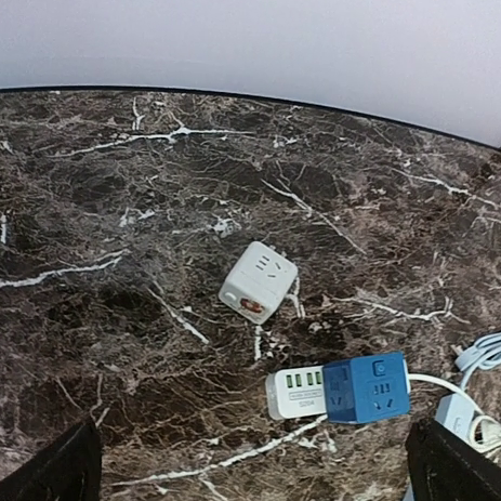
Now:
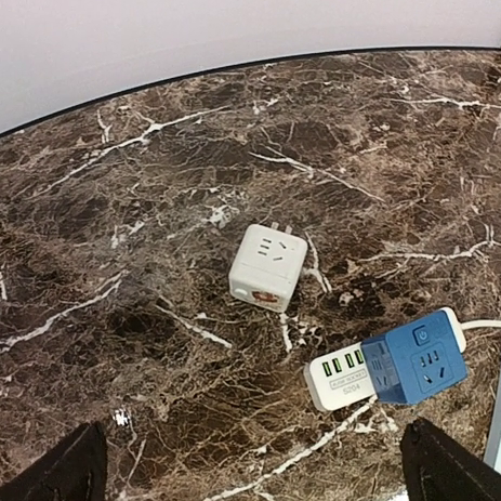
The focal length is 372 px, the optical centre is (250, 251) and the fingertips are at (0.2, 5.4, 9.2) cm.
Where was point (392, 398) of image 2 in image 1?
[342, 417]
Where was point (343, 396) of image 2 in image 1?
[298, 408]
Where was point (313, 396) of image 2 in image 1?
[270, 403]
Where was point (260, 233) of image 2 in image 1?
[261, 250]
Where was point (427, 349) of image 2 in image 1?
[381, 380]
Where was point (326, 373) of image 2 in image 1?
[288, 385]
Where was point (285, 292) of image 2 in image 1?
[271, 306]
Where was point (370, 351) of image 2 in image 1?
[331, 373]
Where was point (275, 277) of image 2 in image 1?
[266, 291]
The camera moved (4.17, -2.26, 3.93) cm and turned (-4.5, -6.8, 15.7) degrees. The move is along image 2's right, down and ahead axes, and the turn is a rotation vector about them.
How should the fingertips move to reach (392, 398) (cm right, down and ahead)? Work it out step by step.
Match in image 1: (342, 417)
Lens distortion: large, but it mostly cancels out here
Without the rotation = (342, 417) rotated by (4.5, 6.8, -15.7) degrees = (425, 353)
Disparity in y = 353 − 398 = -45 px
Pixels from centre = 353 − 251 = 102 px
Depth = (focal length × move down − pixels from centre × move ahead) / disparity = (372 × (-2.26) − 102 × 3.93) / (-45) = (-840.72 − 400.86) / (-45) = -1241.58 / (-45) = 27.6 cm
Right of the camera ≈ 11.7 cm
Down from the camera ≈ 12.2 cm
Offset = (right, down, depth) − fingertips = (11.7, 12.2, 27.6) − (0.2, 5.4, 9.2) = (11.5, 6.8, 18.4) cm
Between the fingers? no
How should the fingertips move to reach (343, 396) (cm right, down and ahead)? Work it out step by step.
Match in image 1: (298, 408)
Lens distortion: large, but it mostly cancels out here
Without the rotation = (298, 408) rotated by (4.5, 6.8, -15.7) degrees = (379, 354)
Disparity in y = 354 − 396 = -42 px
Pixels from centre = 354 − 251 = 103 px
Depth = (focal length × move down − pixels from centre × move ahead) / disparity = (372 × (-2.26) − 103 × 3.93) / (-42) = (-840.72 − 404.79) / (-42) = -1245.51 / (-42) = 29.7 cm
Right of the camera ≈ 8.0 cm
Down from the camera ≈ 12.5 cm
Offset = (right, down, depth) − fingertips = (8.0, 12.5, 29.7) − (0.2, 5.4, 9.2) = (7.8, 7.1, 20.5) cm
Between the fingers? no
